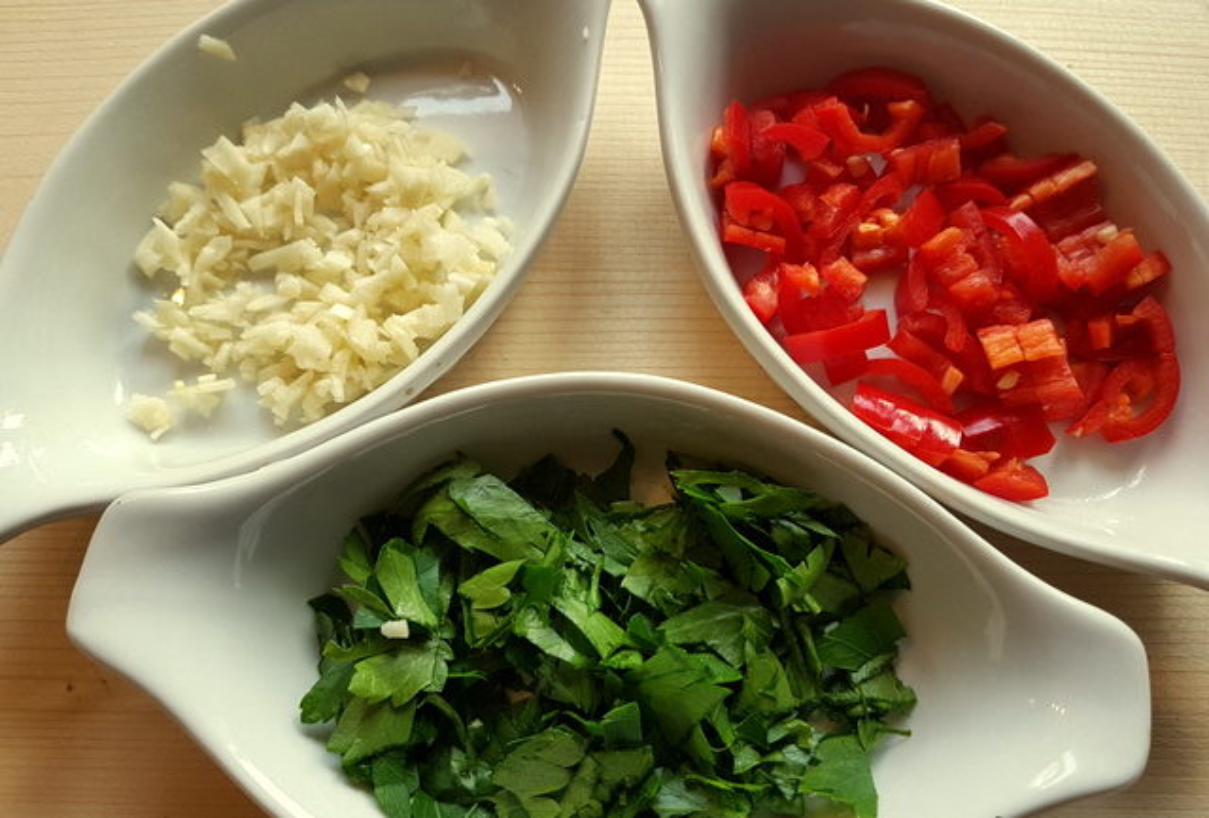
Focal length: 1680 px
Grasp planning: width of the minced garlic located at x=320, y=255?
around 0.042 metres
I'd like the real length of the sliced red chili pepper located at x=839, y=339, please.
around 0.015 metres
Depth reading at the sliced red chili pepper located at x=839, y=339?
around 0.236 metres
